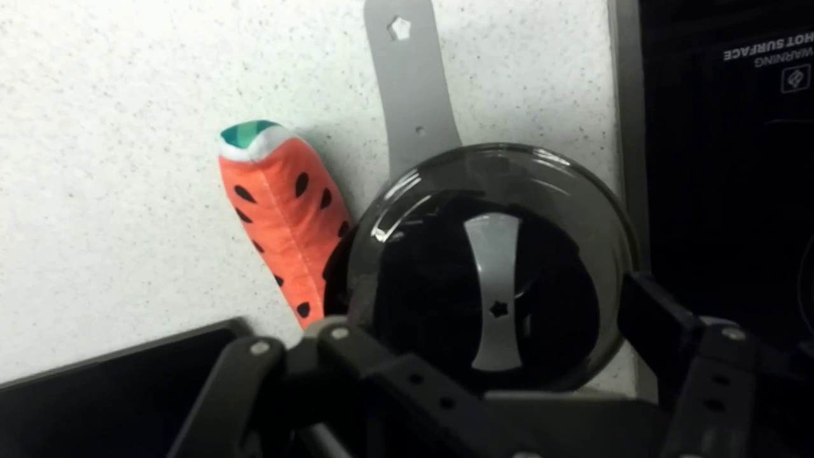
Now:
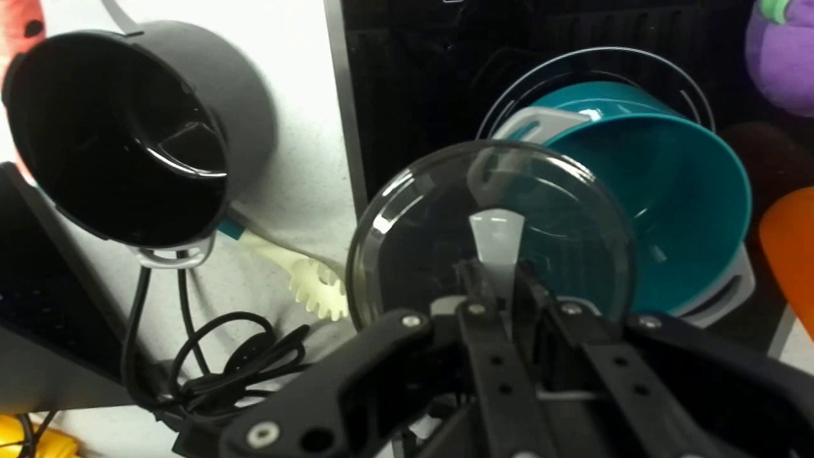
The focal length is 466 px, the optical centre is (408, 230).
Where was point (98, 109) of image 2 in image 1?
hidden
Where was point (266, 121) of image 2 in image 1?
hidden
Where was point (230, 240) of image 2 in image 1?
hidden
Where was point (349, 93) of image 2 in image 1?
[647, 210]
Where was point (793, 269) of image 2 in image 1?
out of view
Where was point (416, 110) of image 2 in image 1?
[734, 220]
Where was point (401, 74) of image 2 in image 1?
[720, 183]
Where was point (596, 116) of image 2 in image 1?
out of view
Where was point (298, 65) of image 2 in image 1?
hidden
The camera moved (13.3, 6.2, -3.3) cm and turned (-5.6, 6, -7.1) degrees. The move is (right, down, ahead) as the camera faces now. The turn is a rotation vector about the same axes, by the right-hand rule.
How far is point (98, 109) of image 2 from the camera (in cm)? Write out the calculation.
Match in image 1: hidden, so can't triangulate
Estimated depth: about 27.7 cm
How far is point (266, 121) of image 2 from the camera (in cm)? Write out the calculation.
Match in image 1: hidden, so can't triangulate
Estimated depth: about 28.3 cm
